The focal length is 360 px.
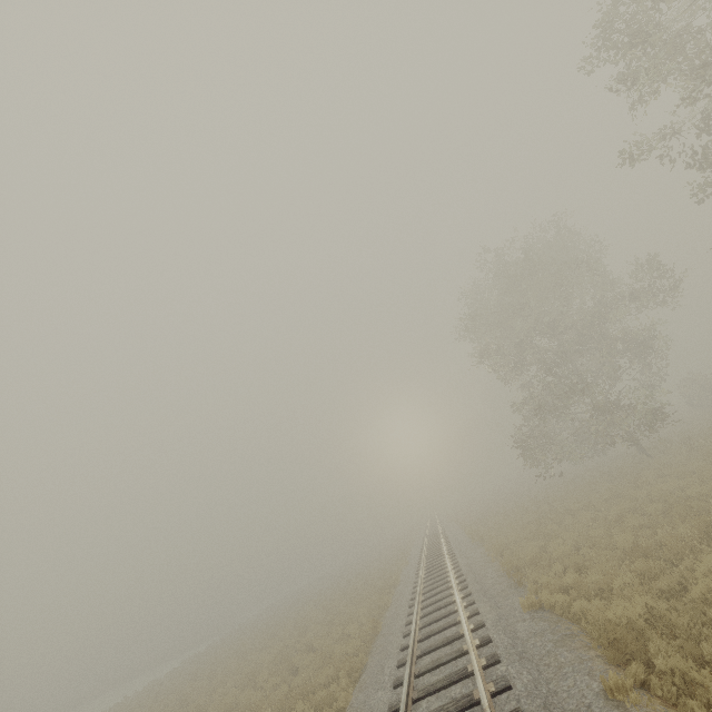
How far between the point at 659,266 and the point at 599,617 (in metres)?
20.9

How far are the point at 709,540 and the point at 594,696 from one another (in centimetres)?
647

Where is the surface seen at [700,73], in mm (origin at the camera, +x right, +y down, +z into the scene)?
(9415, -7711, 9734)

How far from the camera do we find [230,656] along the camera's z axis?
2434cm

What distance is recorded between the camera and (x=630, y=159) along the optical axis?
12.7 m

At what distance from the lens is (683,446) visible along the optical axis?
21.0m

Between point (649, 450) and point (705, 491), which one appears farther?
point (649, 450)

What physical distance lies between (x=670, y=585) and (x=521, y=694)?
180 inches

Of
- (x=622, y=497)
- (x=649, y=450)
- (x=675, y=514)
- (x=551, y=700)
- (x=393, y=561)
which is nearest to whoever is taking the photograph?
(x=551, y=700)

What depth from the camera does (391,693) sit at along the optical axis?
26.1 feet

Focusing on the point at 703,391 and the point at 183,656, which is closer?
the point at 703,391

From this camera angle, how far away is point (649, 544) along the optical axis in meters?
10.2

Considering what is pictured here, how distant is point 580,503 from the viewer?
60.4 feet

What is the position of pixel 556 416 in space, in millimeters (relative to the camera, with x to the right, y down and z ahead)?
(13872, 4189, 24594)

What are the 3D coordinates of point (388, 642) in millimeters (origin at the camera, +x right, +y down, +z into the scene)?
(1091, 9524, 11836)

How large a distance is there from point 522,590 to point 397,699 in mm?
5507

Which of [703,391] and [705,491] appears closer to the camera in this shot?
[705,491]

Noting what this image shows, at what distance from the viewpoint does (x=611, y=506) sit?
1577 centimetres

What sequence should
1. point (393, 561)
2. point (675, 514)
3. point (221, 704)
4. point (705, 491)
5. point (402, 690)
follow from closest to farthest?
point (402, 690), point (675, 514), point (705, 491), point (221, 704), point (393, 561)

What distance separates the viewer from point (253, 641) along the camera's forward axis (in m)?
27.0

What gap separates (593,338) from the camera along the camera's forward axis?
72.6ft

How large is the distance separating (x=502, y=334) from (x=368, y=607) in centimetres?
2129
